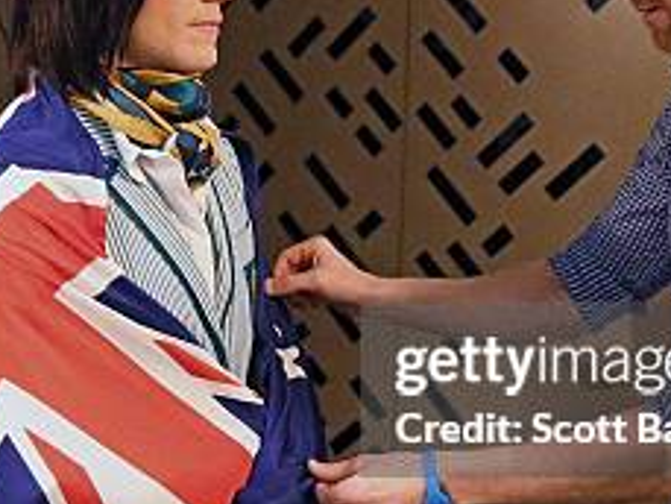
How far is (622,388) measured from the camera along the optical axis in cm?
227

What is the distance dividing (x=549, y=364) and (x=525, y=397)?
6 cm

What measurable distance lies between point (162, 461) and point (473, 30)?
1790mm

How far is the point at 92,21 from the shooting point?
1.57 metres

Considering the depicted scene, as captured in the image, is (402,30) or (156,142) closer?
(156,142)

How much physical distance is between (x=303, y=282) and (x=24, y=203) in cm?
57

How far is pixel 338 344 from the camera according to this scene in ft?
11.2

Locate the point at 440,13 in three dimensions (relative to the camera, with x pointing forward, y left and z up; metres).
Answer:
(3.15, -0.23, 0.51)

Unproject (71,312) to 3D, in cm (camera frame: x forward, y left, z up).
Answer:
(151, 28, -6)

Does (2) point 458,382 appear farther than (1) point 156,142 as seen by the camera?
Yes

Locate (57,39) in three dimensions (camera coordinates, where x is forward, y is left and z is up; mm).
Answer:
(1585, 308, 235)

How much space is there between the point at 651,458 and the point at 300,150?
1932 mm

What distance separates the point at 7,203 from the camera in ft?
5.00

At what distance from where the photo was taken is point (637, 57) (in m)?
2.92

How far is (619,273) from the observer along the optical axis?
195 cm

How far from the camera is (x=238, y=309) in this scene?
1.71 meters

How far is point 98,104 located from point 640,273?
2.51 feet

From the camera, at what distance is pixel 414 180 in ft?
10.6

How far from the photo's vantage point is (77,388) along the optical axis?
1.51 m

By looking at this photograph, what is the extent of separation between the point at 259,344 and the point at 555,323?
52cm
